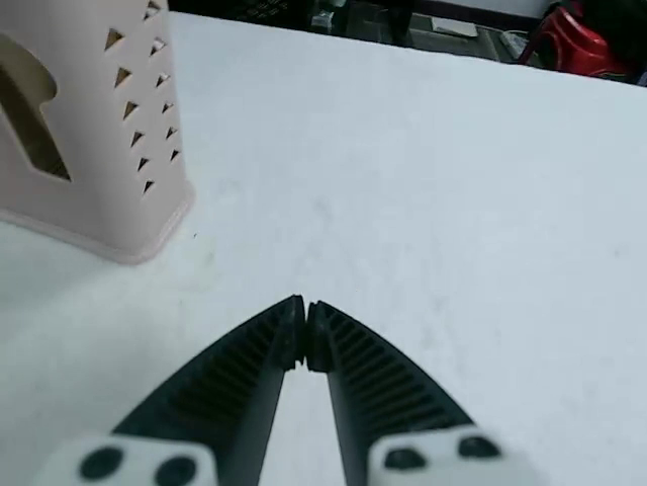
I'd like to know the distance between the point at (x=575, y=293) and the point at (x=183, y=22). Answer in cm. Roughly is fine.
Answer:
Approx. 38 centimeters
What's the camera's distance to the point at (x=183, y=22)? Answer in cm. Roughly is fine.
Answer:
Approx. 40 centimeters
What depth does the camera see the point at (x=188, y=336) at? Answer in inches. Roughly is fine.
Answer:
Approx. 9 inches
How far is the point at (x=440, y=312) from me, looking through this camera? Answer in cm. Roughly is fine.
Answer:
Approx. 26 centimeters
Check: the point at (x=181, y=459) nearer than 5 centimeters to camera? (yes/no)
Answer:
No
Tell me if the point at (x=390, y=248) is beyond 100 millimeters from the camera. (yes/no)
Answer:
Yes
